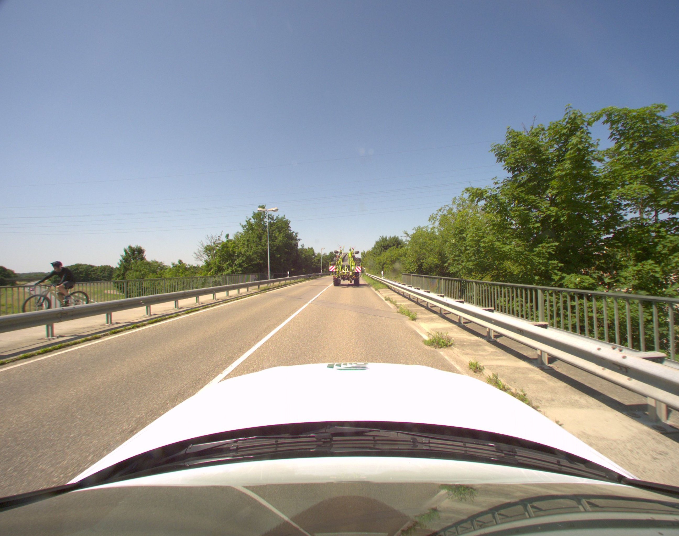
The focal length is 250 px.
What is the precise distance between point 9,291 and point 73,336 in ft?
17.3

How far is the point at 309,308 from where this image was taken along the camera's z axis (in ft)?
31.8

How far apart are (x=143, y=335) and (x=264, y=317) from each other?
302 cm

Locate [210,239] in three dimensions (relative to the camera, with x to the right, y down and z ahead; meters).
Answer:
(-15.04, -3.01, 28.50)

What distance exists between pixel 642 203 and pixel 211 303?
1426cm

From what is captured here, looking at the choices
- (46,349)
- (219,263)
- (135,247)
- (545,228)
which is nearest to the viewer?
(46,349)

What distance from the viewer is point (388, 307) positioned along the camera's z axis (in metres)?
9.86

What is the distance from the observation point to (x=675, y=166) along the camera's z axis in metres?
5.33

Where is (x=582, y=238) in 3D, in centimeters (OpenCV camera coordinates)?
(712, -81, 758)

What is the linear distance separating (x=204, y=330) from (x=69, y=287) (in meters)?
6.75

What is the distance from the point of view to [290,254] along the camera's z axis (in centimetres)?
4328

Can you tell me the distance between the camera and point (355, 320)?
7523 mm

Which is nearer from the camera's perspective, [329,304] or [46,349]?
[46,349]

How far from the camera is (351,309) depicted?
9420 millimetres

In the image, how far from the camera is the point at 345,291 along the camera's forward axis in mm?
16972

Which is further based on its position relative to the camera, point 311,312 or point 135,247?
point 135,247

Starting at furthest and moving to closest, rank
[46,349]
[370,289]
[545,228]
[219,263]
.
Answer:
[219,263] → [370,289] → [545,228] → [46,349]

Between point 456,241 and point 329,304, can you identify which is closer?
point 456,241

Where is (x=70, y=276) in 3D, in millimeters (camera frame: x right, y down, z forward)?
(-9787, 357, 9064)

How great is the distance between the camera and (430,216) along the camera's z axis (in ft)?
66.0

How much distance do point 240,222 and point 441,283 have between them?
4138 cm

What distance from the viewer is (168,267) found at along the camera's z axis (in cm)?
4221

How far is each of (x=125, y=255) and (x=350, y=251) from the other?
56326 millimetres
